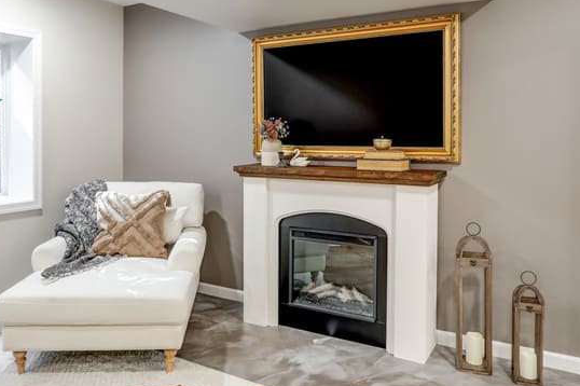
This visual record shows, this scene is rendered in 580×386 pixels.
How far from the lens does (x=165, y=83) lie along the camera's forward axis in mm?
4036

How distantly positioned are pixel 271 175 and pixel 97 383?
161 centimetres

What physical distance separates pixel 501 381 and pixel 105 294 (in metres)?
2.19

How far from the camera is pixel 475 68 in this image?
2896 millimetres

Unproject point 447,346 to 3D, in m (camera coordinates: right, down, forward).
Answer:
(0.98, 0.95, 3.18)

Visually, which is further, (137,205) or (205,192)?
(205,192)

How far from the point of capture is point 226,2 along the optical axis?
2750 millimetres

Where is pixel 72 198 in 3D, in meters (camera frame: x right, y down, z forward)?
(-1.64, 0.04, 3.42)

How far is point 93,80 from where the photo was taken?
3.99 meters

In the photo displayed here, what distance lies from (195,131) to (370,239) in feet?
5.82

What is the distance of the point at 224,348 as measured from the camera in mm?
3009

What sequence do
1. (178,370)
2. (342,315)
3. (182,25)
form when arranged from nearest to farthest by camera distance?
(178,370) → (342,315) → (182,25)

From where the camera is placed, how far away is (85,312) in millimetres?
2513

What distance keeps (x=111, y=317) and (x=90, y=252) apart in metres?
0.81

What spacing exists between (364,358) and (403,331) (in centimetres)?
28

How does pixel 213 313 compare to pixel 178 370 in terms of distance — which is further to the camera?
pixel 213 313

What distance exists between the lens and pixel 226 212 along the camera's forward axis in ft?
12.8

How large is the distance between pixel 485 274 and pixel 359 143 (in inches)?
43.2

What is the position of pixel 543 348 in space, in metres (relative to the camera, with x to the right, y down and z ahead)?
(1.41, 0.86, 2.88)

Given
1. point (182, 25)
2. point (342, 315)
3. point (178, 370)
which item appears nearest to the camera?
point (178, 370)

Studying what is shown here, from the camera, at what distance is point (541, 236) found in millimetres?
2863

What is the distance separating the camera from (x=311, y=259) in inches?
132
